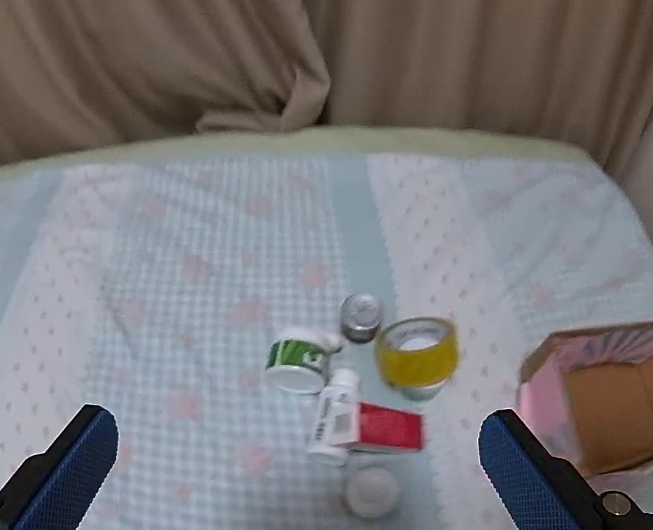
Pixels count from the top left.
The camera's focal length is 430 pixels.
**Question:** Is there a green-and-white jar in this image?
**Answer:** yes

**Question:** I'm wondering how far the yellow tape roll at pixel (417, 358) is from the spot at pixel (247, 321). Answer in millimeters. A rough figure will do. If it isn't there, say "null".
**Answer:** My estimate is 241 millimeters.

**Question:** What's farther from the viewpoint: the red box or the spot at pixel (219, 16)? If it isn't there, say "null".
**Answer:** I'd go with the spot at pixel (219, 16).

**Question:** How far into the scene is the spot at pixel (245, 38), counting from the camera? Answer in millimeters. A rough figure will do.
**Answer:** I'd say 669 millimeters.

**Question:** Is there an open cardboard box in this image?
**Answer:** yes

